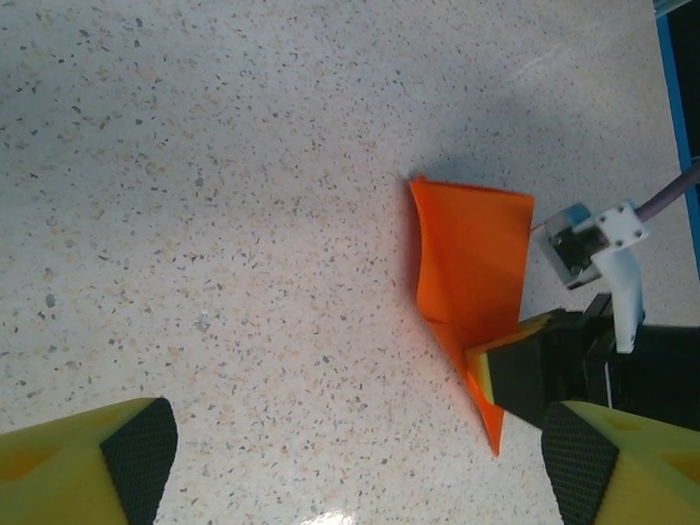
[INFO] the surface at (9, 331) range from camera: 172 millimetres
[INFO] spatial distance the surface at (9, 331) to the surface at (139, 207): 73 millimetres
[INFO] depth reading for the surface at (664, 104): 585 millimetres
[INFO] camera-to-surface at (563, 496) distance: 84 millimetres
